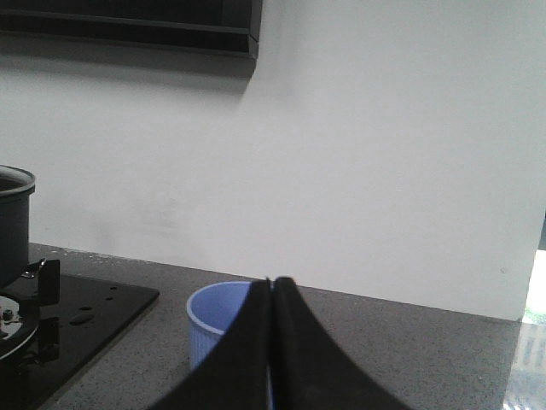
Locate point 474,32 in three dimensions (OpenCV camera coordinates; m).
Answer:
(0.244, -0.194, 0.507)

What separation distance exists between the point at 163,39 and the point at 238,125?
14.2cm

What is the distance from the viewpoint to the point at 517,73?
1.666ft

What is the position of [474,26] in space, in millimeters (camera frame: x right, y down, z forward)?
(244, -201, 505)

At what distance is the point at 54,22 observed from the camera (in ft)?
1.735

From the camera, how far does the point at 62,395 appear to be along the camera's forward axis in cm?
34.0

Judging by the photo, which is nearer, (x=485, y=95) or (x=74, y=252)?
(x=485, y=95)

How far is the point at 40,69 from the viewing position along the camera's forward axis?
61.5cm

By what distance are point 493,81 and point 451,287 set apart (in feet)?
0.889

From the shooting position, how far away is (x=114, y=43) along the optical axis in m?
0.532

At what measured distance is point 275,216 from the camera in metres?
0.594

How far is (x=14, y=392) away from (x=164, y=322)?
164 millimetres

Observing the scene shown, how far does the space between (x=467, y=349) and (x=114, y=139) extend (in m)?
0.537

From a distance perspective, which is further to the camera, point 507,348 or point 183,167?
point 183,167

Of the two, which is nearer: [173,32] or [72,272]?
[173,32]

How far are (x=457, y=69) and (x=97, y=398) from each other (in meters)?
0.518

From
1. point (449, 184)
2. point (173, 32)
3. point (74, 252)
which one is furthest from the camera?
point (74, 252)

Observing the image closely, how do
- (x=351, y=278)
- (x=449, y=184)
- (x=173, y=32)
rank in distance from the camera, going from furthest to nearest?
(x=351, y=278), (x=449, y=184), (x=173, y=32)

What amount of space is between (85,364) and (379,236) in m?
0.383

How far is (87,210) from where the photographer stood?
2.106 feet

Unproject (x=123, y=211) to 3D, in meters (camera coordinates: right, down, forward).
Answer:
(-0.220, 0.024, 0.632)

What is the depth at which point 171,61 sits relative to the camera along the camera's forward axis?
22.77 inches

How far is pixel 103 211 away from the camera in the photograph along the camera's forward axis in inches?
25.11
